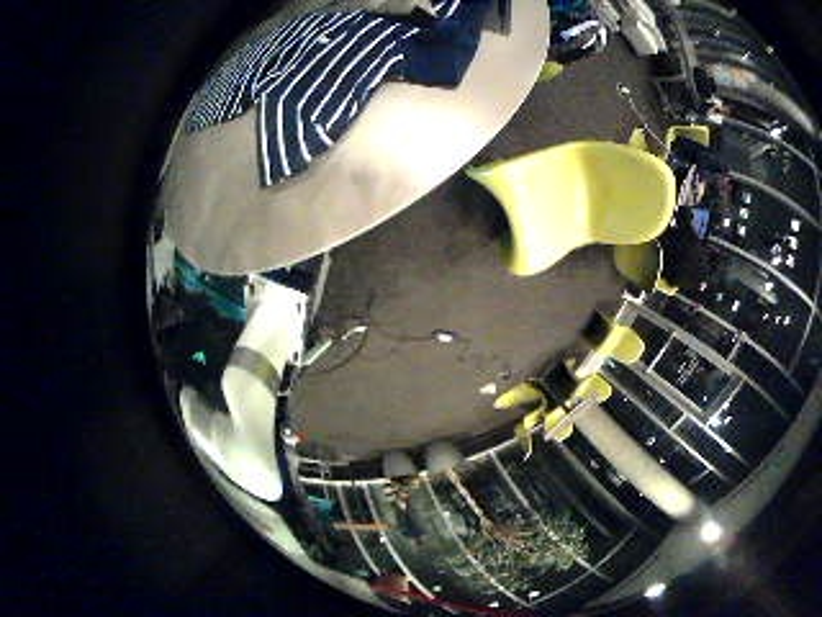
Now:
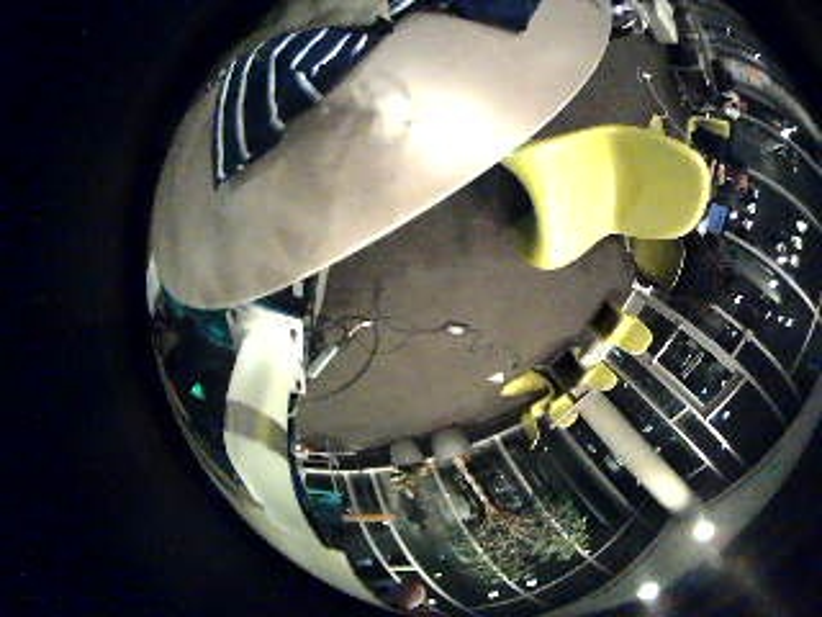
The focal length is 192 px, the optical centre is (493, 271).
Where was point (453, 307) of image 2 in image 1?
[443, 315]
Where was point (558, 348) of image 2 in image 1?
[550, 359]
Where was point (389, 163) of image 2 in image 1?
[373, 184]
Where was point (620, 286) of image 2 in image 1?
[611, 298]
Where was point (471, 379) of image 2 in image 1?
[463, 389]
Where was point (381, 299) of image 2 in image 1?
[374, 305]
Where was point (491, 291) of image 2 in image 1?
[479, 300]
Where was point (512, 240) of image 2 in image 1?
[496, 252]
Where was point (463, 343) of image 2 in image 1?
[454, 351]
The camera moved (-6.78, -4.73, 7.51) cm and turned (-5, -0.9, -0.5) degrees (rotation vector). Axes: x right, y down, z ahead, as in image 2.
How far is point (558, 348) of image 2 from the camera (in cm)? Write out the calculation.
In image 1: (550, 359)
Lens distortion: small
Without the rotation = (550, 359) rotated by (5, 0.9, 0.5) degrees = (551, 340)
Parallax in y = 340 - 348 = -8 px, too small to triangulate
Depth ≈ 238.3 cm
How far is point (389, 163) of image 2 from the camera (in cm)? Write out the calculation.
In image 1: (373, 184)
Lens distortion: too large to triangulate
Depth ≈ 12.4 cm
